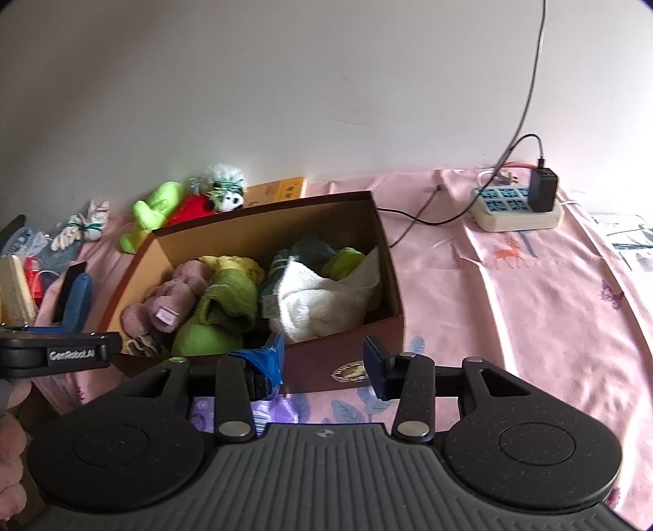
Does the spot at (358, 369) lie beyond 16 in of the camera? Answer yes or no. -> No.
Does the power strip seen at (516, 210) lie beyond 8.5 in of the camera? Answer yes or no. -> Yes.
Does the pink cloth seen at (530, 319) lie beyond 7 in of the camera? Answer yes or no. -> Yes.
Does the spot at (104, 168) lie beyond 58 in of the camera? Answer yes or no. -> No.
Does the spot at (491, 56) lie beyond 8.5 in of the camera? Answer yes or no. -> Yes.
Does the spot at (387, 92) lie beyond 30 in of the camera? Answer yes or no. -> No.
